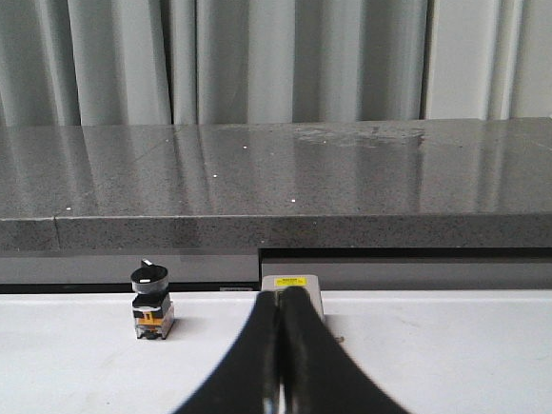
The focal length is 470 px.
distance camera the surface at (108, 119)
Measure in mm. -> ~1146 millimeters.
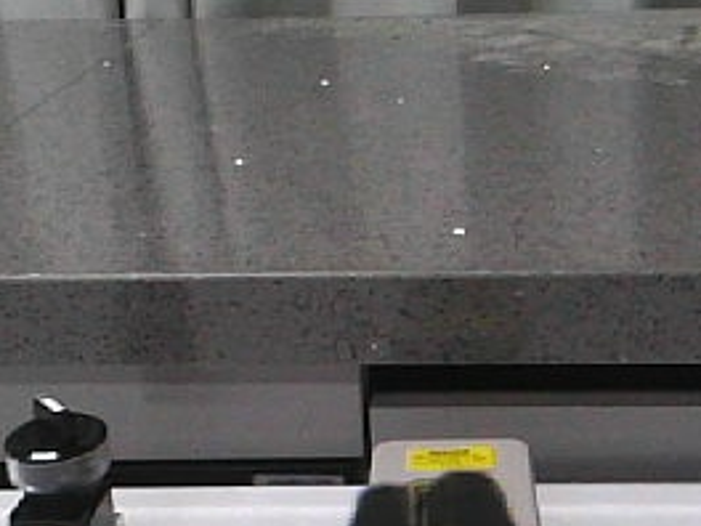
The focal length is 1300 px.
distance camera the surface at (3, 479)
Measure in mm. -> ~566 millimeters.
